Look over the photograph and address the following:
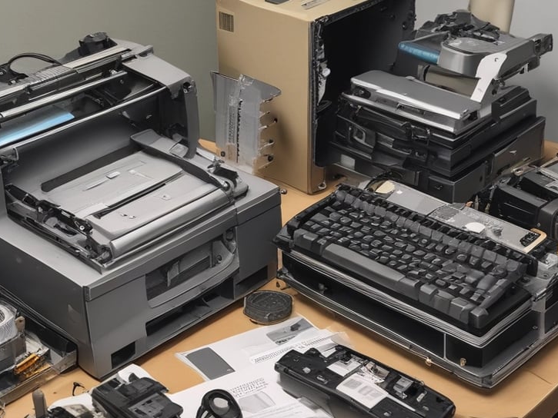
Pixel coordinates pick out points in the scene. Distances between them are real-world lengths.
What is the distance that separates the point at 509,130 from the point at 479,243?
1.59 ft

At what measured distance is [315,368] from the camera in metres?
1.50

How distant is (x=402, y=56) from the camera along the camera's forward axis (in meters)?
2.06

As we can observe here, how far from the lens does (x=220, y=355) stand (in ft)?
5.30

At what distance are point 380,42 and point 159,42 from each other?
0.61 m

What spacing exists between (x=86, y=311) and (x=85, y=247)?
109 millimetres

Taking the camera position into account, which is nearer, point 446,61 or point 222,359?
point 222,359

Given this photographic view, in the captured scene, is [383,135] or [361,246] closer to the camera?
[361,246]

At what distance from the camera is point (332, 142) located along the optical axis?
6.76 feet

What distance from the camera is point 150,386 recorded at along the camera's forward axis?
1432 mm

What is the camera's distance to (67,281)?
1465mm

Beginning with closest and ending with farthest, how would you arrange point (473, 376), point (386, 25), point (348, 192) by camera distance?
point (473, 376)
point (348, 192)
point (386, 25)

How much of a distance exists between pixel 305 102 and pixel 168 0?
2.07 ft

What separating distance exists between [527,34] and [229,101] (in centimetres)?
80

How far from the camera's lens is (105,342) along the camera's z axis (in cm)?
152

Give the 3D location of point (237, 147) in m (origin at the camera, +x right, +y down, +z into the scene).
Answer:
(-0.09, -0.14, 2.08)

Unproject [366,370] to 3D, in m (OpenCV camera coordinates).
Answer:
(0.14, 0.27, 1.52)

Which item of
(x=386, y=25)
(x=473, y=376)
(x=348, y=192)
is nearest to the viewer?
(x=473, y=376)

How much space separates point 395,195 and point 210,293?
418mm

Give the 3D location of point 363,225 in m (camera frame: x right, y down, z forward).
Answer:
(0.16, 0.03, 1.72)

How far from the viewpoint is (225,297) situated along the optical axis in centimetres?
175

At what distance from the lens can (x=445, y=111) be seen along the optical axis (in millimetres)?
1871
